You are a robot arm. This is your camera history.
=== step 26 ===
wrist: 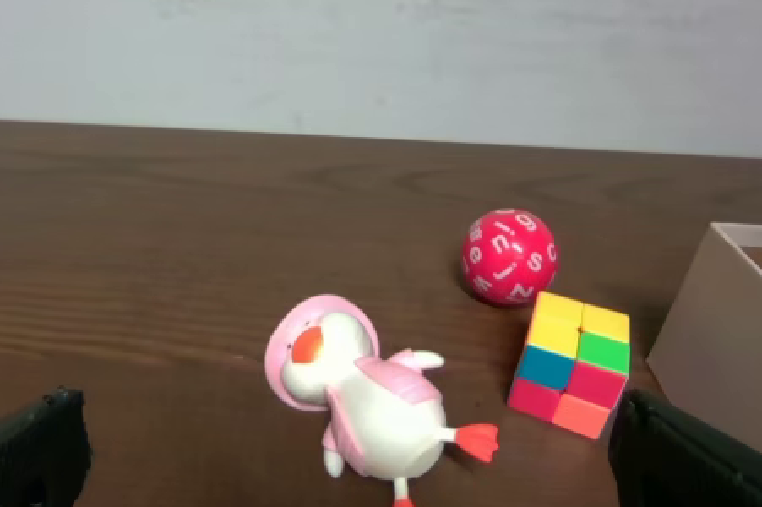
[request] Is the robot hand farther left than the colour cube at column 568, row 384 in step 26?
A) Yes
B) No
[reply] A
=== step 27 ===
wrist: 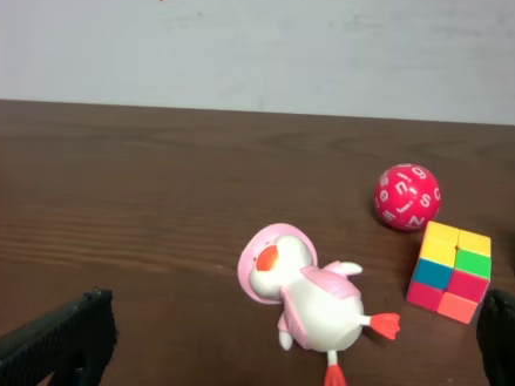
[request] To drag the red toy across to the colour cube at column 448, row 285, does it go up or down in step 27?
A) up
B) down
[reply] B
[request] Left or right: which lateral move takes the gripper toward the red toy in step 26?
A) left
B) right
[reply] B
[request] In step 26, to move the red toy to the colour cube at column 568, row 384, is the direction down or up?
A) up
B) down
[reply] B
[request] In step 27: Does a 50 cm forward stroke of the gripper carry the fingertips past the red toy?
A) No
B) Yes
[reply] B
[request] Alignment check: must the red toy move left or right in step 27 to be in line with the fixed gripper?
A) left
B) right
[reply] A
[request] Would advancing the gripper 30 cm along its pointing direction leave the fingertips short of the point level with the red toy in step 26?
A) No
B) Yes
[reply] A
